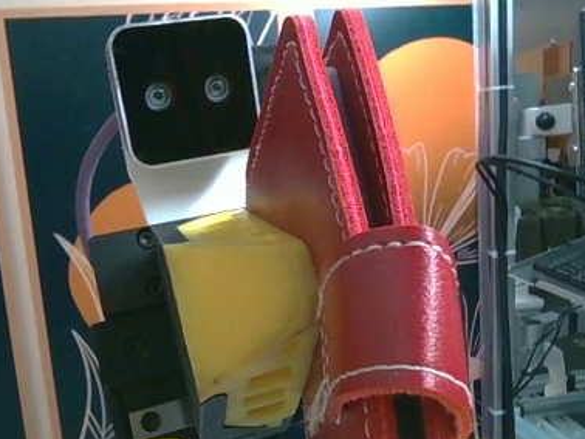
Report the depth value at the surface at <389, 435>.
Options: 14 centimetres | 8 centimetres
8 centimetres
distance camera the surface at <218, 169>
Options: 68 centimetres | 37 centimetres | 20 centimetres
20 centimetres
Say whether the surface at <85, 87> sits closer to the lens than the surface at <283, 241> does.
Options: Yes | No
No
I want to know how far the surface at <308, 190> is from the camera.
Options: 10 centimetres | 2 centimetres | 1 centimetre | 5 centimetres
10 centimetres
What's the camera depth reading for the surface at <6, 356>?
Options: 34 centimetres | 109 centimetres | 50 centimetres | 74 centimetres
74 centimetres
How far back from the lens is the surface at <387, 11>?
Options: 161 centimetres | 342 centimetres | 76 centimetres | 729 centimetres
76 centimetres
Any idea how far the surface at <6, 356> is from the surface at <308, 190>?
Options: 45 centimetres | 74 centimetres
74 centimetres
